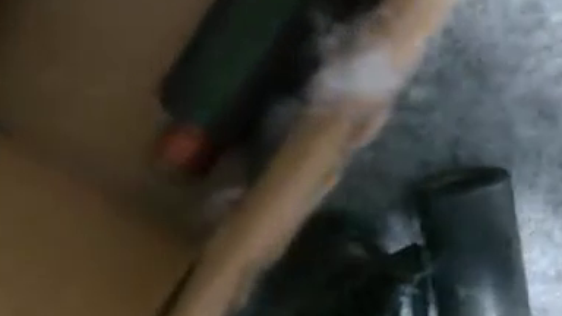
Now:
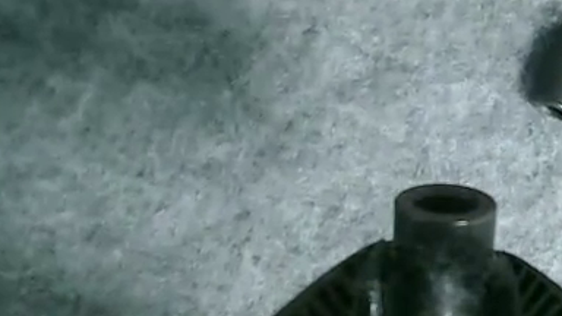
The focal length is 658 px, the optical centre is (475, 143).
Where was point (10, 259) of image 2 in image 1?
out of view
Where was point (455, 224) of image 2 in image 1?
moved
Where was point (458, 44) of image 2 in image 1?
out of view
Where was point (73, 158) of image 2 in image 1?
out of view
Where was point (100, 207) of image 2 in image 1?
out of view
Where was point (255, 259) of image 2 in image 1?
out of view
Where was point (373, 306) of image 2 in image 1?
on the gripper
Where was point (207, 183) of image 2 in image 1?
out of view
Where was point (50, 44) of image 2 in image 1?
out of view
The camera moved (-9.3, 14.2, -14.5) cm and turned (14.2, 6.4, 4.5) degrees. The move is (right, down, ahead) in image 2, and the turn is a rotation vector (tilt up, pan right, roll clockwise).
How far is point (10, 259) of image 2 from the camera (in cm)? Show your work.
Same point in image 1: out of view, so can't triangulate
Depth ≈ 18.8 cm
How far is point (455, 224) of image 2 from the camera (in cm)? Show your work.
Same point in image 1: it moved, so can't triangulate
Depth ≈ 10.9 cm
